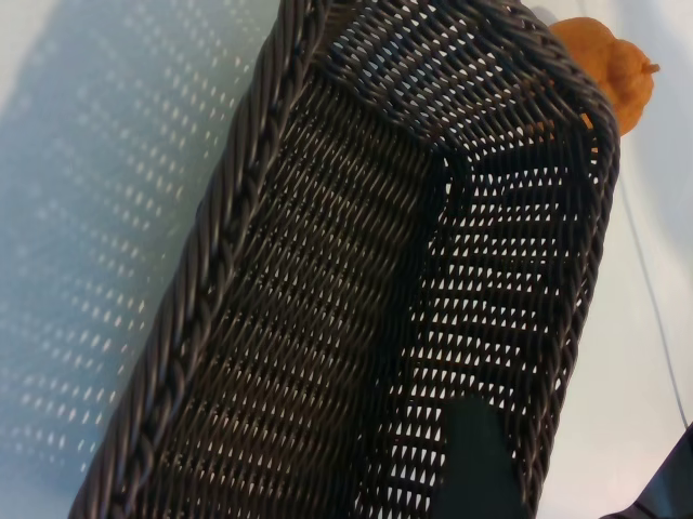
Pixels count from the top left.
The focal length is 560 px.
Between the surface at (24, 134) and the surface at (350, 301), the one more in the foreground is the surface at (24, 134).
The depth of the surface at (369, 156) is 12.8 in.
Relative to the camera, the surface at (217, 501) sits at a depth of 10.8 in.
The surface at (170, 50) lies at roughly 10.8 in from the camera.
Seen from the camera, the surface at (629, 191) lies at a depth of 20.3 in.
